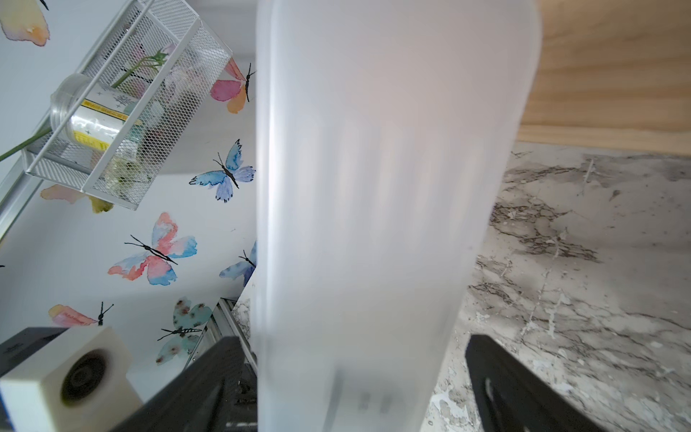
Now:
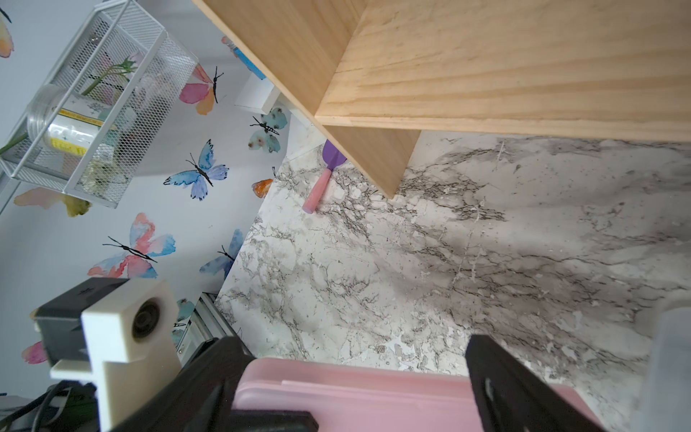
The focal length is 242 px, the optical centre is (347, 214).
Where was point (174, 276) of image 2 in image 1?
[193, 280]
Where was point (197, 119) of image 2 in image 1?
[227, 117]
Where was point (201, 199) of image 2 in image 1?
[226, 201]
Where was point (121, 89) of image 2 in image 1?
[151, 82]
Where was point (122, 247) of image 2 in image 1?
[144, 247]
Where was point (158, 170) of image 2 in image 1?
[184, 168]
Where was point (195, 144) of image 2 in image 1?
[223, 143]
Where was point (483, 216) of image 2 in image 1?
[564, 252]
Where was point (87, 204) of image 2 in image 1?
[110, 202]
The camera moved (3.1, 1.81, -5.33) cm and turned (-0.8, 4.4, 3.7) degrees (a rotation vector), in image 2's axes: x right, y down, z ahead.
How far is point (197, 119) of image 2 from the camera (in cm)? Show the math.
Same point in image 1: (227, 117)
Lens distortion: small
With the camera's turn undone = (227, 117) rotated by (0.8, -4.4, -3.7) degrees = (196, 118)
Disparity in x = 196 − 197 = -1 px, too small to triangulate
Depth ≈ 56.8 cm
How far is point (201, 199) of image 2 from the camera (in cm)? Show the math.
Same point in image 1: (226, 201)
Lens distortion: small
With the camera's turn undone = (226, 201) rotated by (0.8, -4.4, -3.7) degrees = (201, 206)
Disparity in y = 206 − 199 = 7 px, too small to triangulate
Depth ≈ 61.1 cm
